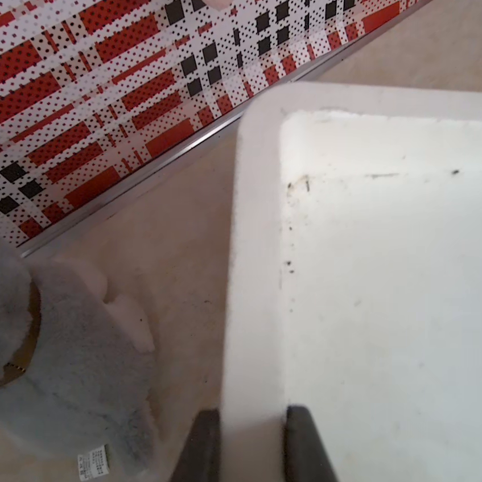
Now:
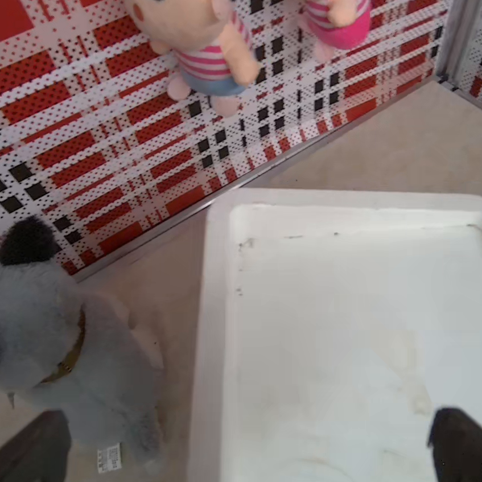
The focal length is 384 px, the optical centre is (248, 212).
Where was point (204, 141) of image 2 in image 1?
[189, 60]
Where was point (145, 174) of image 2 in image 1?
[116, 105]
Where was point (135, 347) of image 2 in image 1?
[113, 330]
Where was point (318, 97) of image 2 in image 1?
[331, 0]
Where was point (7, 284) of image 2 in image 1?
out of view
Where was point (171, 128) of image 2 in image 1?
[145, 40]
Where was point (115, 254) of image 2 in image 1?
[87, 208]
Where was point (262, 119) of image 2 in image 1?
[262, 30]
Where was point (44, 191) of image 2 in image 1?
out of view
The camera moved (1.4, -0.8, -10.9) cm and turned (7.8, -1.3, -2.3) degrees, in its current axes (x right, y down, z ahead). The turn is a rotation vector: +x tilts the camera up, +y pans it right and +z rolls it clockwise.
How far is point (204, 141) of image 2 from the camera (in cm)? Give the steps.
Match in image 1: (189, 60)
Lens distortion: small, but non-square pixels can throw off triangulation
Depth ≈ 59.3 cm
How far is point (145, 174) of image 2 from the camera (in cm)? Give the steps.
Match in image 1: (116, 105)
Lens distortion: small, but non-square pixels can throw off triangulation
Depth ≈ 56.8 cm
